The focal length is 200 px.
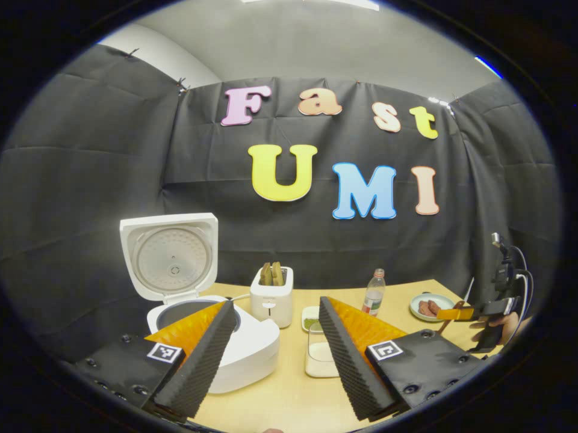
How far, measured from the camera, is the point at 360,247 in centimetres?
98.4

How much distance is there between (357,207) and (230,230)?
692mm

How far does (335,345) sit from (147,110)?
1312 mm

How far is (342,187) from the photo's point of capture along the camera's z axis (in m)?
0.962

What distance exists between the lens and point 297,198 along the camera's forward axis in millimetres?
975

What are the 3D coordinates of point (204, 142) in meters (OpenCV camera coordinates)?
(-0.482, -0.495, 0.959)

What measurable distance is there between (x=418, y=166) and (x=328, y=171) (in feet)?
1.862

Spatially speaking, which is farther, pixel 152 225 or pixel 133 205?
pixel 133 205

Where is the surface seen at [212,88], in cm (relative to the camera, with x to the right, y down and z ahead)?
(-49.5, -99.5, 95.0)

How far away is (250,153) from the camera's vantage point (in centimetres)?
95.3

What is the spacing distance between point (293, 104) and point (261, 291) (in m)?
1.098

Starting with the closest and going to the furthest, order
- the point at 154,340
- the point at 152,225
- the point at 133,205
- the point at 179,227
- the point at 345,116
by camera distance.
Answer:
the point at 154,340 → the point at 152,225 → the point at 179,227 → the point at 133,205 → the point at 345,116

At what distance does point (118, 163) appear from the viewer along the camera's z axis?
61.9cm

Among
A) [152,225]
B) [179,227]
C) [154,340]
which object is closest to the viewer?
[154,340]

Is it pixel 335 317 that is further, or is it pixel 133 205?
pixel 133 205

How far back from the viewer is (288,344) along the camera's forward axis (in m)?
0.490

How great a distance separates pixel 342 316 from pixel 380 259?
3.292 feet

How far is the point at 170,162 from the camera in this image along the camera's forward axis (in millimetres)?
956

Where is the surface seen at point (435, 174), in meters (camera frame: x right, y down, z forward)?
(0.882, -0.284, 0.880)

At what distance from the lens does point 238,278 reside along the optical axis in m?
1.016

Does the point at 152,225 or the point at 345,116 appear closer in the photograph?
the point at 152,225

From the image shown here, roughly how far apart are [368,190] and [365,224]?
207 mm

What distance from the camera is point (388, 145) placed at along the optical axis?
0.927 m
